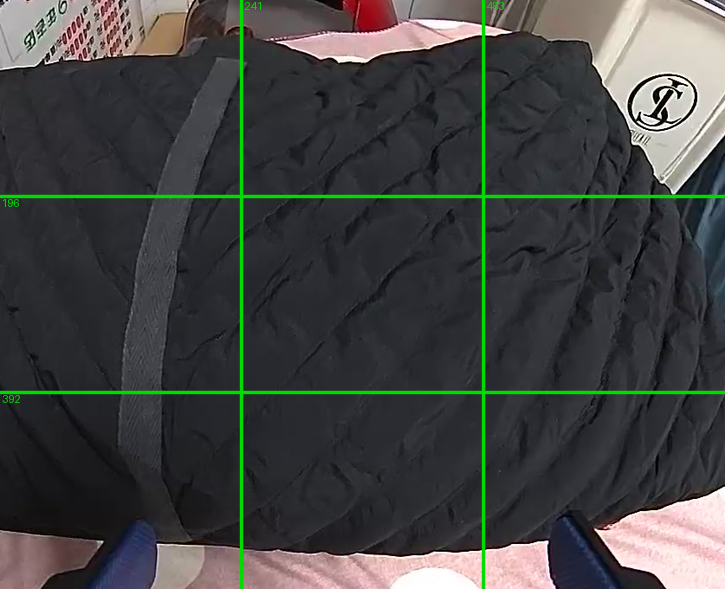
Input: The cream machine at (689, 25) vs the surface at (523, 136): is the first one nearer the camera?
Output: No.
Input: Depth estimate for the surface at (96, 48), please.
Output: 72 cm.
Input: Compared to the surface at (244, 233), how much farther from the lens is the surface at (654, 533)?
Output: 13 cm.
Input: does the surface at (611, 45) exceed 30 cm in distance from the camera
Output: Yes.
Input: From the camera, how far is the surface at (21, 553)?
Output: 23 cm.
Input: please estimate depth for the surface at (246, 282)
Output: 18 cm.
